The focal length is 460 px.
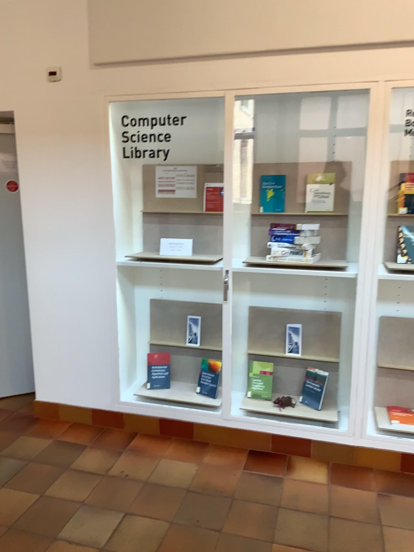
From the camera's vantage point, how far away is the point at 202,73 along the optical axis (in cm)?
257

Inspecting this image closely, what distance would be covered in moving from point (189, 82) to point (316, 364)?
1935mm

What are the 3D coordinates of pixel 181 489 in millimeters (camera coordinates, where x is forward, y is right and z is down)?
(2480, -135, 1185)

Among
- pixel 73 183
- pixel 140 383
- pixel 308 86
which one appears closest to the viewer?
pixel 308 86

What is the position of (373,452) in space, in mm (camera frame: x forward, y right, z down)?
(2703, 982, 1076)

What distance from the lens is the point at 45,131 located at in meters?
2.91

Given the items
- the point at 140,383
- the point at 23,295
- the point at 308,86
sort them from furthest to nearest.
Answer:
the point at 23,295 → the point at 140,383 → the point at 308,86

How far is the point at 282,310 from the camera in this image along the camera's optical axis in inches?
122

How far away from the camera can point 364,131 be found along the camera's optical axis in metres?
2.74

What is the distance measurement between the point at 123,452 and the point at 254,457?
805mm

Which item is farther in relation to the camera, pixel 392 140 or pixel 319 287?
pixel 319 287

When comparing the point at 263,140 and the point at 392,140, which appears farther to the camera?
the point at 263,140

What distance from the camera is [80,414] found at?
321cm

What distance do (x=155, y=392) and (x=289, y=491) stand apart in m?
1.11

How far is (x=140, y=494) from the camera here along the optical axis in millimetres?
2447

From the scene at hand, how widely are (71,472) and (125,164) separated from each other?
1.95 metres

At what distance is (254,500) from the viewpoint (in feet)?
7.88

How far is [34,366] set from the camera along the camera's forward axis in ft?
10.8

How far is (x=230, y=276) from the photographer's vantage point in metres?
3.12

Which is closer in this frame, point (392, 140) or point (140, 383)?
point (392, 140)

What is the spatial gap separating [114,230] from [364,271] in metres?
1.54

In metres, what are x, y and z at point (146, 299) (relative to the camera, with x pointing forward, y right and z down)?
(3.31, -0.43, 0.21)

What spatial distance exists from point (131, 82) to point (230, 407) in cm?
213
